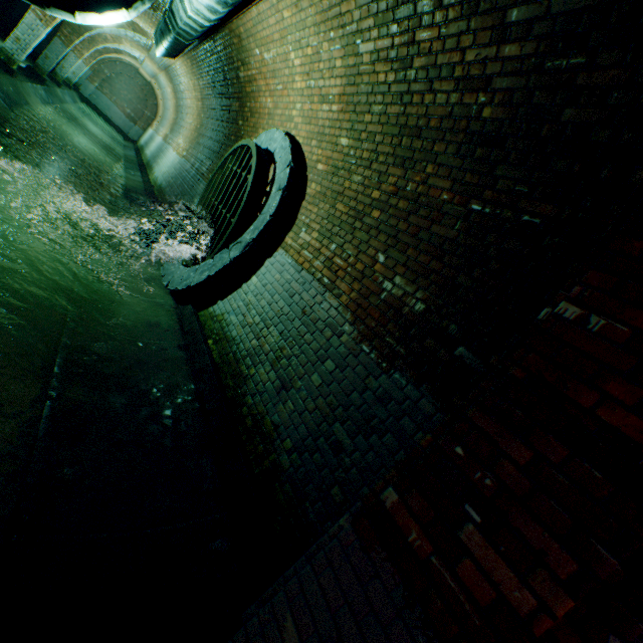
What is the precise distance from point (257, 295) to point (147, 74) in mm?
26236

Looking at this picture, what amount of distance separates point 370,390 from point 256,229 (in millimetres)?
3100

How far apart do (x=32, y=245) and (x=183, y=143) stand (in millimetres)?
10981

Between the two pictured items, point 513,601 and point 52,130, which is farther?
point 52,130

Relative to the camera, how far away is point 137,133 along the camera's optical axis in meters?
27.0

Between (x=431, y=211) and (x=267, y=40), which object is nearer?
(x=431, y=211)

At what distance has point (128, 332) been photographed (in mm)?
4172

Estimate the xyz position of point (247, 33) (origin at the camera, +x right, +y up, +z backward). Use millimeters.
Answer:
(-1365, 5319, -5941)

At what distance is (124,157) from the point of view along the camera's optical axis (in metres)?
17.3

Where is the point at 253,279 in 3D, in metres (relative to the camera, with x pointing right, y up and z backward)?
(-0.97, 0.60, -4.61)

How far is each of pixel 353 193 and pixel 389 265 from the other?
131 cm

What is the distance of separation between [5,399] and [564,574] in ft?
11.7

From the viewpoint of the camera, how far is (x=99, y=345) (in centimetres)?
362

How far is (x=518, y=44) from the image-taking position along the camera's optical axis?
7.26 feet

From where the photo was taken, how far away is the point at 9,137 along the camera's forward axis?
6.65m

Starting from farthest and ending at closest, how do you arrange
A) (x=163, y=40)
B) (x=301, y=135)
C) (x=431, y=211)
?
(x=163, y=40), (x=301, y=135), (x=431, y=211)

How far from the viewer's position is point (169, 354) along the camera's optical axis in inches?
163

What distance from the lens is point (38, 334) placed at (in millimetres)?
3270

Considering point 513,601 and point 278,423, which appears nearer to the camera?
point 513,601

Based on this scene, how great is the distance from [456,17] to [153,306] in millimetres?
4956

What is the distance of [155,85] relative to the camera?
23.2m

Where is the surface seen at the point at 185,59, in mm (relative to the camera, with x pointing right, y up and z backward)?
(-4701, 9037, -11102)

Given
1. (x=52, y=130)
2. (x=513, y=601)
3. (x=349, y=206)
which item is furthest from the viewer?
(x=52, y=130)
